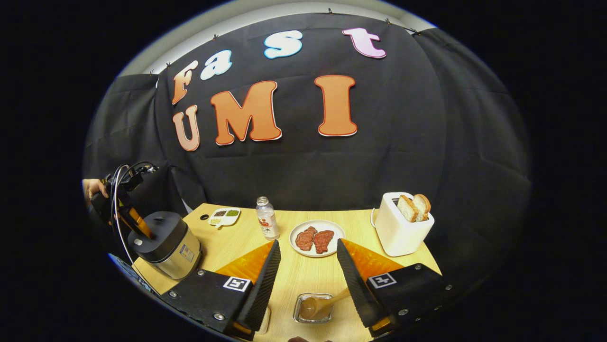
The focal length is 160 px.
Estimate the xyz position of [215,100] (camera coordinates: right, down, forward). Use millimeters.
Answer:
(-450, -417, 586)

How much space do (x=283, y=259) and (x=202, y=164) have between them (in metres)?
0.725

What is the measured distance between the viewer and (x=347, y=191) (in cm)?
70.9

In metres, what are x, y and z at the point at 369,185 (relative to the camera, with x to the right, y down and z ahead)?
(0.311, 0.059, 0.681)

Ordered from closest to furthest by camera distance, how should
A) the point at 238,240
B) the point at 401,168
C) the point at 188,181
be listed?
the point at 238,240, the point at 401,168, the point at 188,181

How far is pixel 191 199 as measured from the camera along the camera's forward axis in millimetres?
876

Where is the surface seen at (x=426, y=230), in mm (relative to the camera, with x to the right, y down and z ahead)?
(338, 176, 293)

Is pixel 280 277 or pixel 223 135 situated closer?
pixel 280 277

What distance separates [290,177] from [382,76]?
2.329 feet

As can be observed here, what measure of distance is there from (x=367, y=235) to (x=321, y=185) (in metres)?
0.338

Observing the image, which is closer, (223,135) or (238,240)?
(238,240)

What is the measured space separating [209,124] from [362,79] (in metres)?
0.781

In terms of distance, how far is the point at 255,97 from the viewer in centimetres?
58.3

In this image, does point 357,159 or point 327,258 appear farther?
point 357,159

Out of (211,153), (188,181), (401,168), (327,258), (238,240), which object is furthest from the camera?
(188,181)

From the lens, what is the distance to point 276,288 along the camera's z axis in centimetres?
30.8

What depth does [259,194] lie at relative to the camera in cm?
77.9

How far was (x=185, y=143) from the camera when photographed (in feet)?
2.307

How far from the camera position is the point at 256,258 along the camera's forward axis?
0.349 feet

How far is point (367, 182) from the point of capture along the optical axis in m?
0.679

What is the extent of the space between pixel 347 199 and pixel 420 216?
41.2cm

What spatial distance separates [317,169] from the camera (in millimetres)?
688

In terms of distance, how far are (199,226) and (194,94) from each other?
2.691ft
